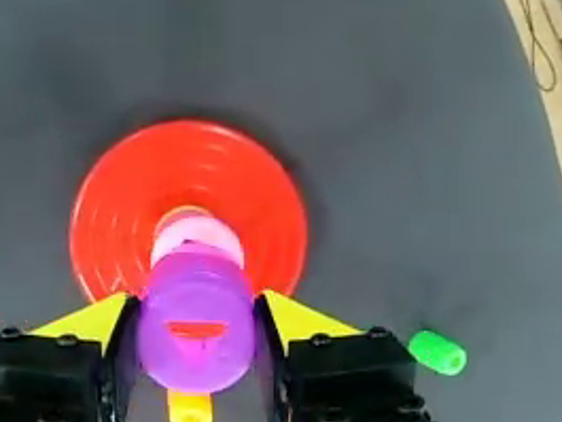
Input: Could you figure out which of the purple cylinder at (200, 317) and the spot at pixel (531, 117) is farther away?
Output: the spot at pixel (531, 117)
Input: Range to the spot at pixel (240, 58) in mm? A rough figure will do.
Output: roughly 338 mm
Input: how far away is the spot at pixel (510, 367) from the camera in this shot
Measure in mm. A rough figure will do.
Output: roughly 406 mm
